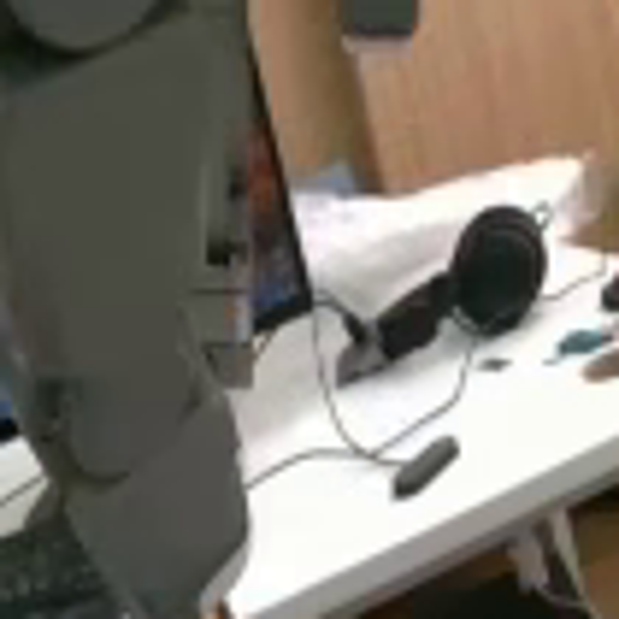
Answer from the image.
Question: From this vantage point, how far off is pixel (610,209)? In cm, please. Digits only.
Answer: 250.4

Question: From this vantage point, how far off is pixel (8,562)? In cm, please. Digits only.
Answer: 81.6

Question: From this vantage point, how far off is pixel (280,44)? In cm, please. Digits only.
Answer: 255.6

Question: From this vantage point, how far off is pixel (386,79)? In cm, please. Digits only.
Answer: 239.5

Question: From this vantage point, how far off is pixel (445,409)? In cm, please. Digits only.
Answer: 76.5

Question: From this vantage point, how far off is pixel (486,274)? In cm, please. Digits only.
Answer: 87.9

